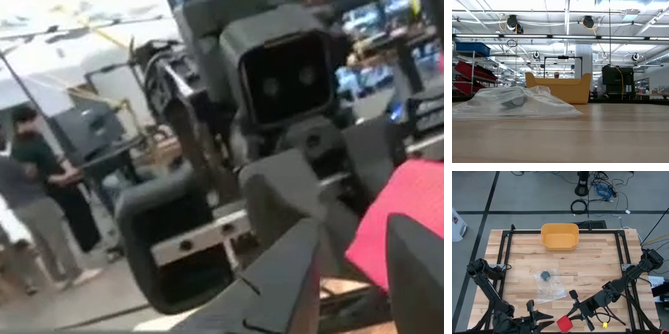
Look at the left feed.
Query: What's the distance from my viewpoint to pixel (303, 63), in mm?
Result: 221 mm
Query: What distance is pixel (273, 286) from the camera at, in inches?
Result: 3 in
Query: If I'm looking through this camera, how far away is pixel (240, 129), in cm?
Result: 25 cm
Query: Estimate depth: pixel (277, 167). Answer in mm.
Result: 206 mm
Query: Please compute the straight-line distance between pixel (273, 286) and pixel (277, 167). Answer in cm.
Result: 14 cm
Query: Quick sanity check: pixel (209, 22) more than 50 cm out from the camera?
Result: no
